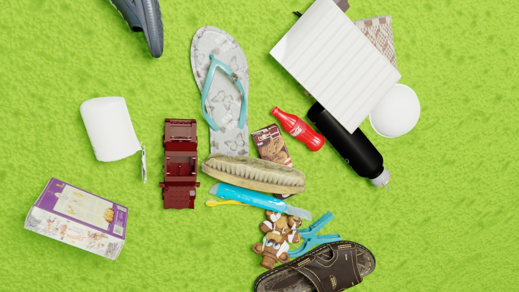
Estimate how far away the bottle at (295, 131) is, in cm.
91.1
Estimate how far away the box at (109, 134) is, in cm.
82.1
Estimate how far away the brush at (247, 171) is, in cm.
87.6
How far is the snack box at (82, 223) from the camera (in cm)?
80.9
